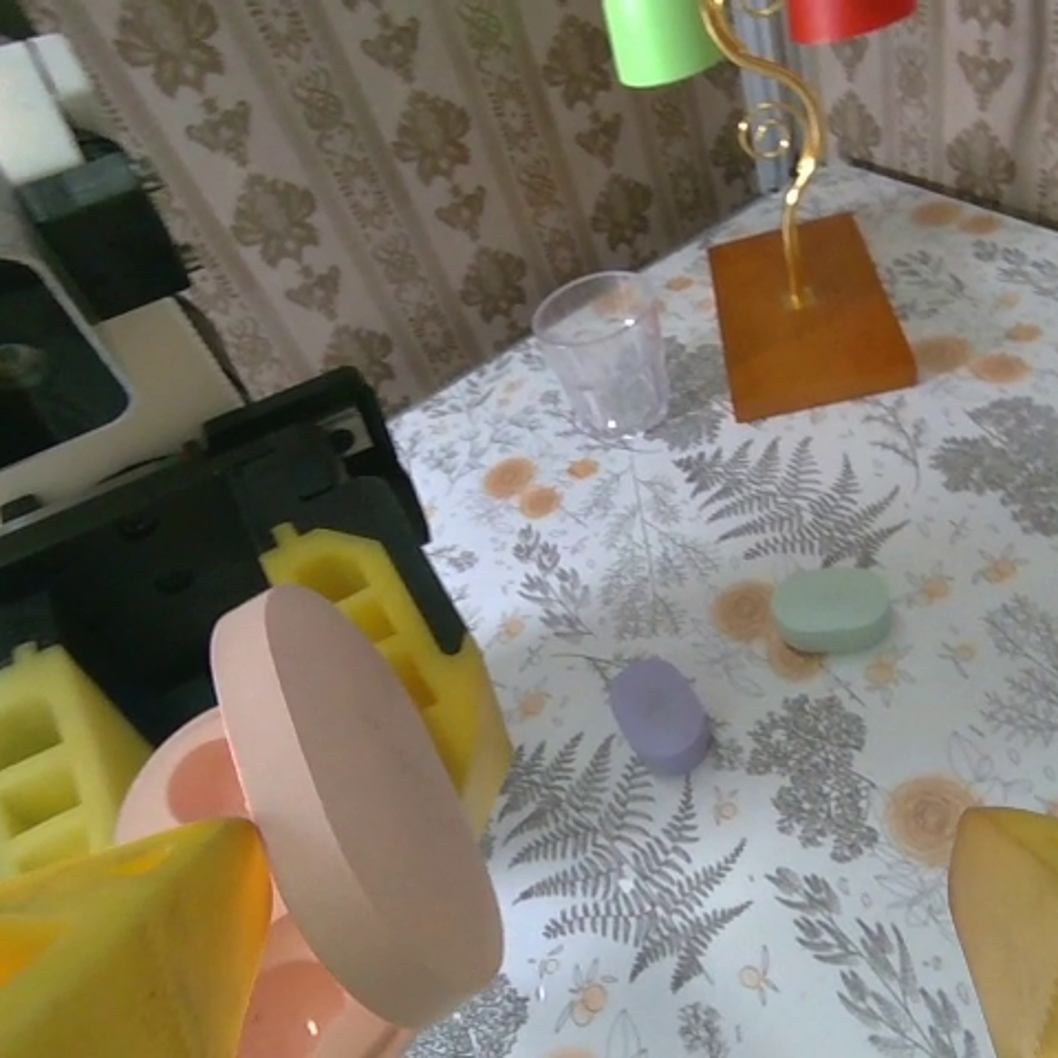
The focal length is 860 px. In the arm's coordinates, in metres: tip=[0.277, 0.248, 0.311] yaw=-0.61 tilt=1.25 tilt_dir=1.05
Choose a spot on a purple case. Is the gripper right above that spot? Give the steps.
Purple case: pixel (657, 719)
Going straight down, the gripper lands: below the image
Error right in the image ≈ -0.043 m
Error up in the image ≈ 0.193 m
Image right, in the arm's axes = (cos(yaw), sin(yaw)) = (cos(-0.61), sin(-0.61)) = (0.820, -0.573)
Image up, in the arm's axes = (-sin(yaw), cos(yaw)) = (0.573, 0.820)
Move = error right · image right + error up · image up = -0.043 · (0.820, -0.573) + 0.193 · (0.573, 0.820) = (0.075, 0.183) m
Goal = tip + move = (0.277, 0.248) + (0.075, 0.183) = (0.352, 0.431) m
Length of the move = √(0.075² + 0.183²) = 0.198 m
Lined up (within 0.02 m)? 0.198 ≥ 0.02, so no
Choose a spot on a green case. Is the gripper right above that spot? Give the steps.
Green case: pixel (832, 611)
Going straight down, the gripper lands: below the image
Error right in the image ≈ 0.050 m
Error up in the image ≈ 0.237 m
Image right, in the arm's axes = (cos(yaw), sin(yaw)) = (cos(-0.61), sin(-0.61)) = (0.820, -0.573)
Image up, in the arm's axes = (-sin(yaw), cos(yaw)) = (0.573, 0.820)
Move = error right · image right + error up · image up = 0.050 · (0.820, -0.573) + 0.237 · (0.573, 0.820) = (0.177, 0.166) m
Goal = tip + move = (0.277, 0.248) + (0.177, 0.166) = (0.454, 0.414) m
Length of the move = √(0.177² + 0.166²) = 0.243 m
Lined up (within 0.02 m)? 0.243 ≥ 0.02, so no
